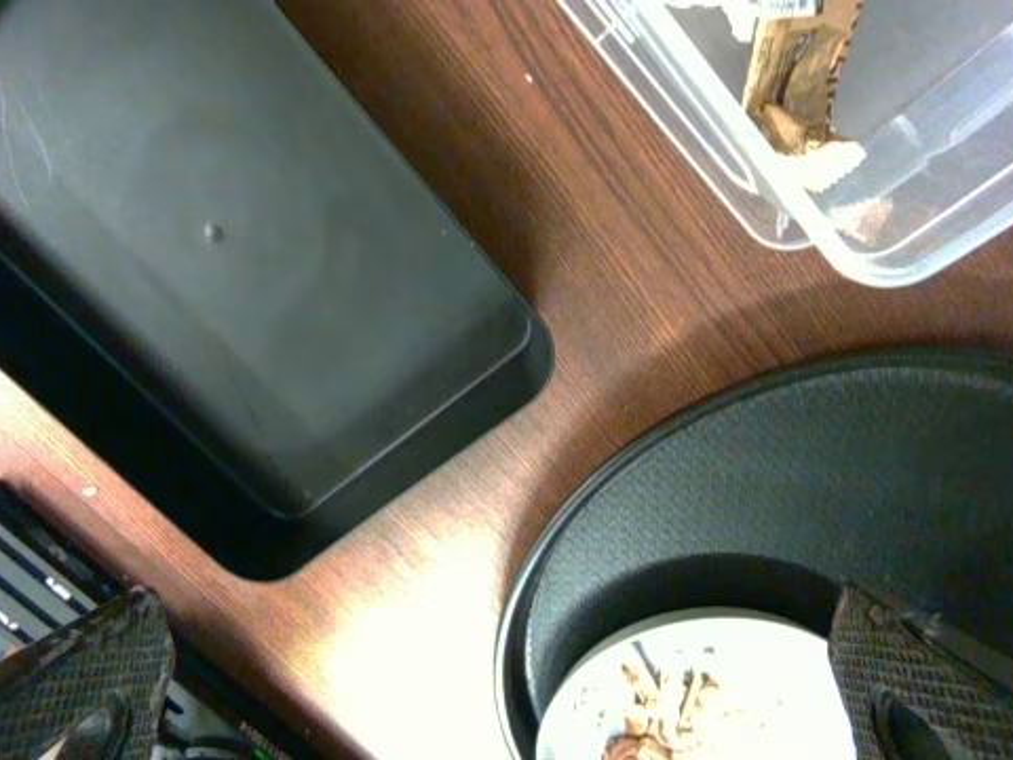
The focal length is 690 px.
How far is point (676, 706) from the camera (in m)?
0.365
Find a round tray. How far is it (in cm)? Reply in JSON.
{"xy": [948, 476], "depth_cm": 32.1}
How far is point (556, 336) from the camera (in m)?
0.310
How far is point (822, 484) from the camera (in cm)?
32.6
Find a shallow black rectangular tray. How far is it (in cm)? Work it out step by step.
Position in the image: (121, 178)
Endpoints: (22, 383), (313, 55)
Apparent size = √((313 − 22)² + (383 − 55)²) = 438 px
Real size ≈ 18.4 cm
Depth = focal length × real size / apparent size = 690 × 18.4 / 438 = 29.0 cm
